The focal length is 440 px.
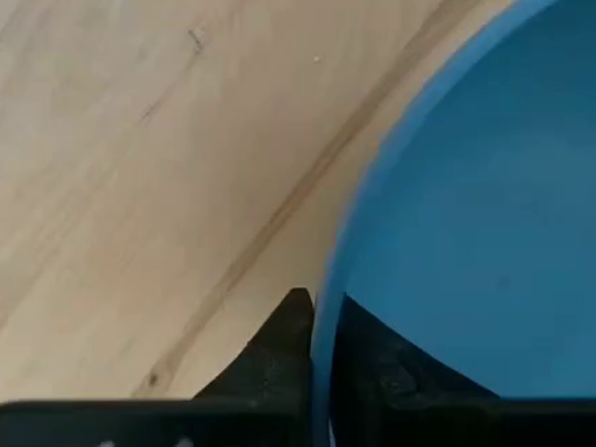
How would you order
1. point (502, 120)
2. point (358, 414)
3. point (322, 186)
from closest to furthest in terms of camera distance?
1. point (358, 414)
2. point (502, 120)
3. point (322, 186)

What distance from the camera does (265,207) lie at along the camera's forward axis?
0.436 ft

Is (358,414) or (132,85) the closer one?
(358,414)

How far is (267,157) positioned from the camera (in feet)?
0.430

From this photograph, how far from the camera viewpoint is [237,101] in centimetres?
12.8

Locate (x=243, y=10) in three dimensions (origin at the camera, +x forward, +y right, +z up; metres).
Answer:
(0.125, -0.016, 0.060)

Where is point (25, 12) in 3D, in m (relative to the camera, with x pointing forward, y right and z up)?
(0.116, -0.074, 0.057)

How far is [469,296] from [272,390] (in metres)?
0.085

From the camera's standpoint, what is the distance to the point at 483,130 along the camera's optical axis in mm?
114

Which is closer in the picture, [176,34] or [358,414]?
[358,414]

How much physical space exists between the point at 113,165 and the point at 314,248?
6.4 centimetres

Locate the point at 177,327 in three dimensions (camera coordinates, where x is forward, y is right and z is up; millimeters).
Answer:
(133, -37, -32)

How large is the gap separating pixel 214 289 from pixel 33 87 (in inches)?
3.02

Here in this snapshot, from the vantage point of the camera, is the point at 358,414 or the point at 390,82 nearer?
the point at 358,414

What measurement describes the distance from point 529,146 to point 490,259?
0.032 metres

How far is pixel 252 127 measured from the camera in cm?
12.9

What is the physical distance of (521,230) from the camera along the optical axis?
0.414ft

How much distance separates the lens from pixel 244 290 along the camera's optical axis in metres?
0.135

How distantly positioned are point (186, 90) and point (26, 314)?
0.267 feet

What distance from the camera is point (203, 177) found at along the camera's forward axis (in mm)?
129

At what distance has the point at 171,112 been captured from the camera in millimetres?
125

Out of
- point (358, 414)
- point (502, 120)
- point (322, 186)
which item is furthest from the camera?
point (322, 186)

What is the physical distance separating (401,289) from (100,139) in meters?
0.094
